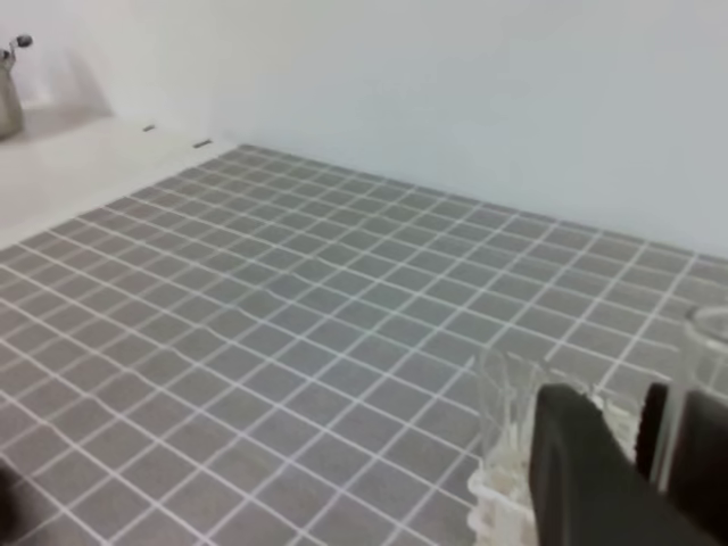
* **the surface at x=339, y=236 farther than the surface at x=647, y=288 by (cm):** 13
* **the surface at x=77, y=454 z-depth (cm):** 50
* **the surface at x=370, y=416 observed depth (cm):** 51
* **straight-line distance the surface at x=647, y=288 to the surface at x=321, y=241 (cm):** 33
